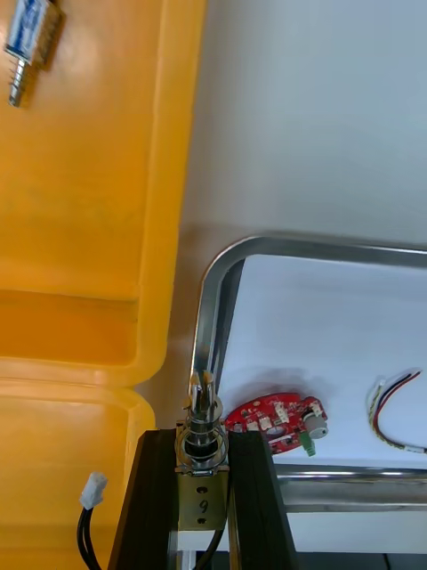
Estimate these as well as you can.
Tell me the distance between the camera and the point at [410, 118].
approx. 0.212 m
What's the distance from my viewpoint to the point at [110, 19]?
approx. 0.180 m
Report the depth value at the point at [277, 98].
approx. 0.203 m
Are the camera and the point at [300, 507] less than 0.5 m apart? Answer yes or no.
yes
